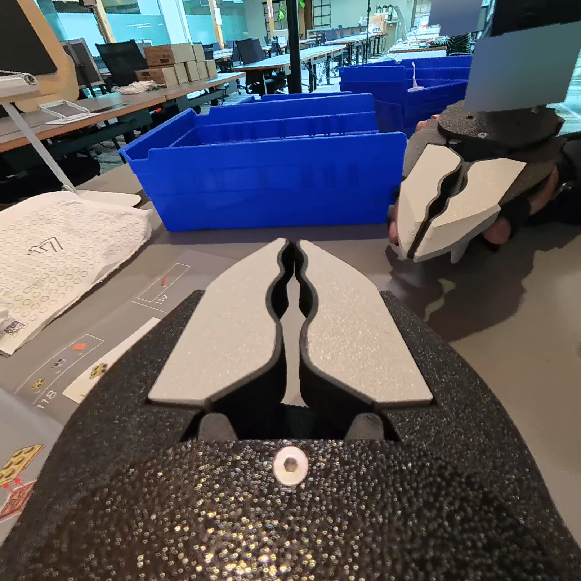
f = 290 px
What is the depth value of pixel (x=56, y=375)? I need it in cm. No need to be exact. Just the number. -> 21
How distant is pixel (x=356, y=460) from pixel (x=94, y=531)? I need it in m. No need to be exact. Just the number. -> 0.04
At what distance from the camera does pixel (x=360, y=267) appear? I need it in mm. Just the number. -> 277
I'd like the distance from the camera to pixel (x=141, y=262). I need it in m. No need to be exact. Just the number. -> 0.32
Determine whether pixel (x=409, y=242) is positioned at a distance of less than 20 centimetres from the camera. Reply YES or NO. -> YES
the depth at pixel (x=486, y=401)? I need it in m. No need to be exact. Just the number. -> 0.06
